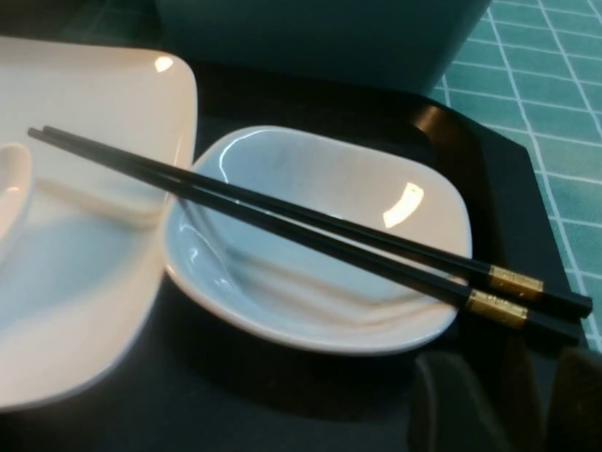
How much distance separates the camera from the surface at (23, 66)? Answer in millimetres. Return JSON.
Answer:
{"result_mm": 358}
Compare the depth of the surface at (339, 391) and the surface at (467, 195); which is closer to the camera? Return JSON.
Answer:
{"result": "surface at (339, 391)"}
how far away is the surface at (270, 304) from the surface at (41, 367)
Answer in millimetres. Return JSON.
Answer:
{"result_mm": 93}
how far the surface at (467, 195) from the surface at (354, 323)
Answer in millimetres. Return JSON.
Answer:
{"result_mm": 102}
The surface at (270, 304): how much farther than the surface at (41, 367)? Answer in millimetres. Return JSON.
Answer:
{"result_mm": 50}
